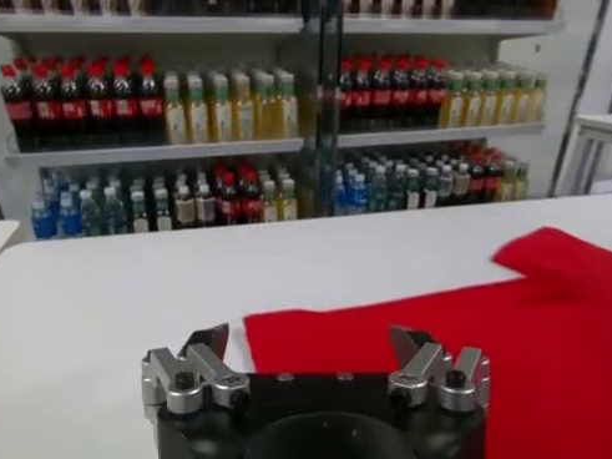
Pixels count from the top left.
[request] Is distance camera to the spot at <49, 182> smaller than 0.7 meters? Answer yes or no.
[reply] no
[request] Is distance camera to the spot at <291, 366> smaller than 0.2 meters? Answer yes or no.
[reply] no
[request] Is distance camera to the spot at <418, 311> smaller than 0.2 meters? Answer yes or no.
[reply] no
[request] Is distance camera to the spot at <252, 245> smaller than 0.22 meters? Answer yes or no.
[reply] no
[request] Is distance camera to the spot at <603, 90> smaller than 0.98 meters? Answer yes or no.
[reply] no
